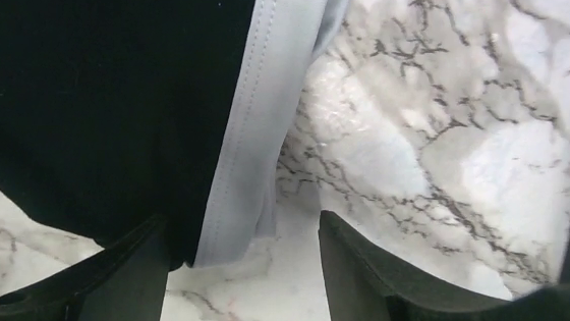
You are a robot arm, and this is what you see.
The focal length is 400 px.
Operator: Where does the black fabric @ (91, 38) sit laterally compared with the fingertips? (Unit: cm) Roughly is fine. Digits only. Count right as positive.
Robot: -5
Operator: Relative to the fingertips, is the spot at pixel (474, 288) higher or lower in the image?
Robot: lower
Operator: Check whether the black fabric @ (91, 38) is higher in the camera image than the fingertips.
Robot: yes
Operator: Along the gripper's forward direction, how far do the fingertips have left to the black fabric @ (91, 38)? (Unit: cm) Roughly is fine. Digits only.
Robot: 3
